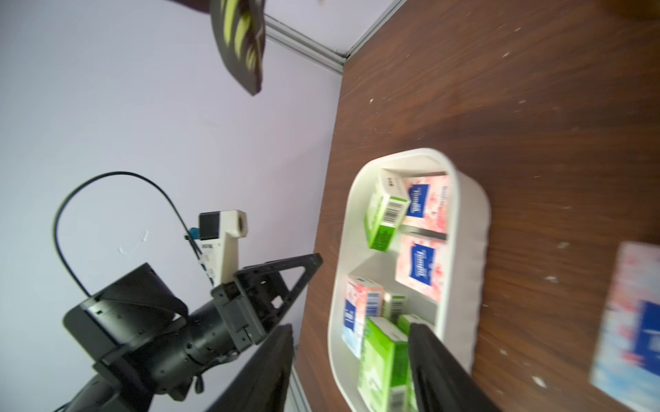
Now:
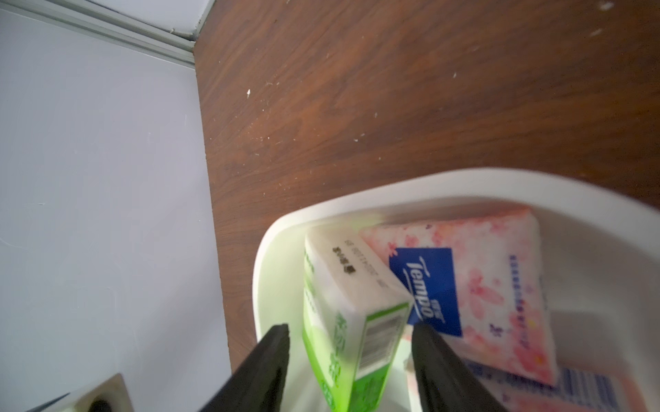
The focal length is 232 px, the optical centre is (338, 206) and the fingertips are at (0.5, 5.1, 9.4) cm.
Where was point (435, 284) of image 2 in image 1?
[421, 198]
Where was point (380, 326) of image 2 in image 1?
[395, 204]
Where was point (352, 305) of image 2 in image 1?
[387, 194]
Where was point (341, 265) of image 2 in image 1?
[388, 183]
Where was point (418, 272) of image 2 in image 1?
[417, 193]
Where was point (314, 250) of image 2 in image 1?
[378, 177]
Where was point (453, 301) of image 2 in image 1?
[424, 204]
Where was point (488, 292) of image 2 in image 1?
[435, 199]
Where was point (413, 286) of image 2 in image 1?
[413, 199]
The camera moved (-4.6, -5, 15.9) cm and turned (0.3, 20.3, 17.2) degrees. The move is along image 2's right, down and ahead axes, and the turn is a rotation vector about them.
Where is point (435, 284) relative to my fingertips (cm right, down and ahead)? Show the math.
Same point in image 1: (421, 198)
Lens distortion: small
Without the rotation = (421, 198) rotated by (-0.3, -20.3, -17.2) degrees = (331, 189)
Shift in x = 331 - 435 = -104 px
Pixels from centre = 331 - 338 = -7 px
Depth = (focal length * move right - pixels from centre * move ahead) / shift = (232 * (-4.6) - (-7) * 15.9) / (-104) = (-1067.2 - (-111.3)) / (-104) = -955.9 / (-104) = 9.2 cm
Right of the camera ~ 3.8 cm
Down from the camera ~ 2.9 cm
Offset = (right, down, depth) - fingertips = (3.8, 2.9, 9.2) - (0.5, 5.1, 9.4) = (3.3, -2.2, -0.2) cm
Between the fingers? no
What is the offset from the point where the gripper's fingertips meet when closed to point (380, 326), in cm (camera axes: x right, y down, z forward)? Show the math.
Same point in image 1: (395, 204)
Lens distortion: small
Without the rotation = (395, 204) rotated by (-0.3, -20.3, -17.2) degrees = (310, 201)
Shift in y = 201 - 326 = -125 px
Pixels from centre = 201 - 206 = -5 px
Depth = (focal length * move down - pixels from centre * move ahead) / shift = (232 * (-5) - (-5) * 15.9) / (-125) = (-1160 - (-79.5)) / (-125) = -1080.5 / (-125) = 8.6 cm
Right of the camera ~ 1.6 cm
Down from the camera ~ 4.2 cm
Offset = (right, down, depth) - fingertips = (1.6, 4.2, 8.6) - (0.5, 5.1, 9.4) = (1.1, -0.9, -0.8) cm
Between the fingers? maybe
